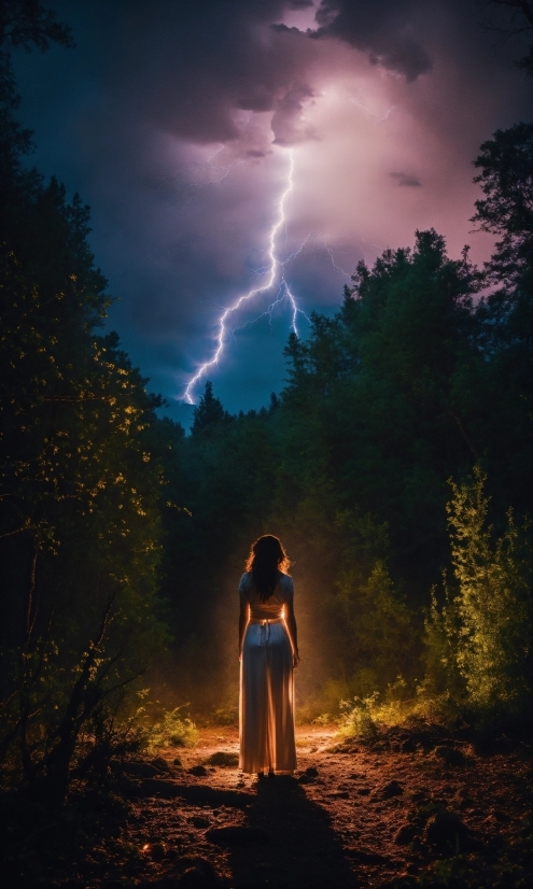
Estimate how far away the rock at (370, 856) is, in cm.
371.5
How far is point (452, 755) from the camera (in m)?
5.699
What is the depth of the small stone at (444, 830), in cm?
380.3
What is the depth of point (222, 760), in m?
6.824
